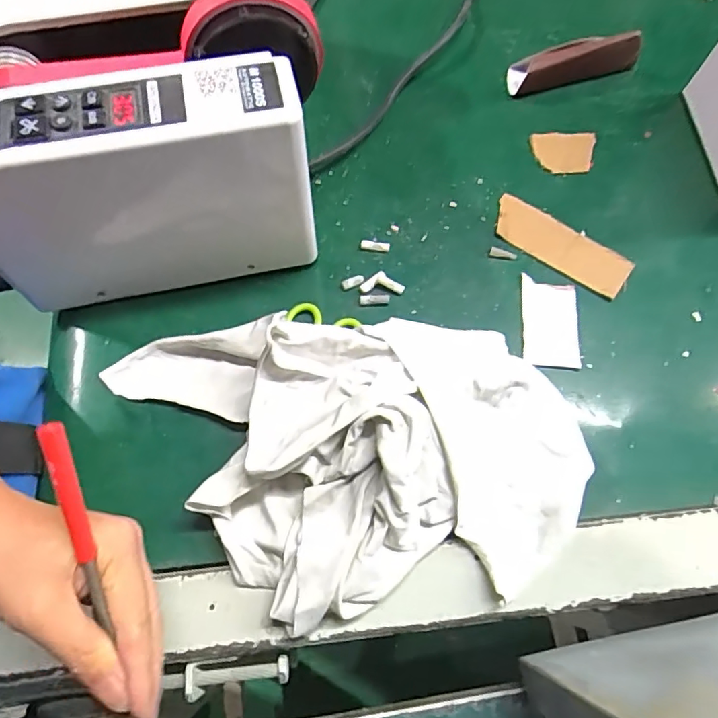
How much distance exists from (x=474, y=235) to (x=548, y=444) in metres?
0.179

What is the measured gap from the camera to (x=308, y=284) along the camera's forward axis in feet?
1.374

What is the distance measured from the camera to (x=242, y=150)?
396mm

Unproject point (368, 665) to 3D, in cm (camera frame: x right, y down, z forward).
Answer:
(0.8, 24.5, 43.0)

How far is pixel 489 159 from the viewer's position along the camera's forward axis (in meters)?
0.464

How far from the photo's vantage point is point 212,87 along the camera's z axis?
296 mm

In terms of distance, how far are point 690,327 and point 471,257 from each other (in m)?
0.172

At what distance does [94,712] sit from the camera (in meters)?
0.325

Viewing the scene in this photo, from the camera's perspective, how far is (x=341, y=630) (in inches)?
12.72

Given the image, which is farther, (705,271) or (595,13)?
(595,13)

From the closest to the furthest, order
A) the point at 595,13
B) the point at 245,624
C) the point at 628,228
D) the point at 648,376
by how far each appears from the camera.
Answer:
the point at 245,624 → the point at 648,376 → the point at 628,228 → the point at 595,13

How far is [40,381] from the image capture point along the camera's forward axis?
15.73 inches

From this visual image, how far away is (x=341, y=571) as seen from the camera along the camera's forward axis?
303 millimetres

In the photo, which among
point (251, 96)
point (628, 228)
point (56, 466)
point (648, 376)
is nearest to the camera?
point (56, 466)

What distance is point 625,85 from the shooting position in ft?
1.614

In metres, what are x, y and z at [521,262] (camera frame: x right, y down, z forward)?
(0.128, -0.076, 0.424)

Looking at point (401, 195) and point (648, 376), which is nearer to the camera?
point (648, 376)

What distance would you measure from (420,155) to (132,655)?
0.411 m

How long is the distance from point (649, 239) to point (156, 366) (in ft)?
1.300

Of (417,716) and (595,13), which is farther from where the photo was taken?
(595,13)

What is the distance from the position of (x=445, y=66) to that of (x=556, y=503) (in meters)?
0.396

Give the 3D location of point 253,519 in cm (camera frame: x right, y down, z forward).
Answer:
(-6.6, 9.9, 33.3)

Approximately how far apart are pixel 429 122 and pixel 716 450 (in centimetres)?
35.0
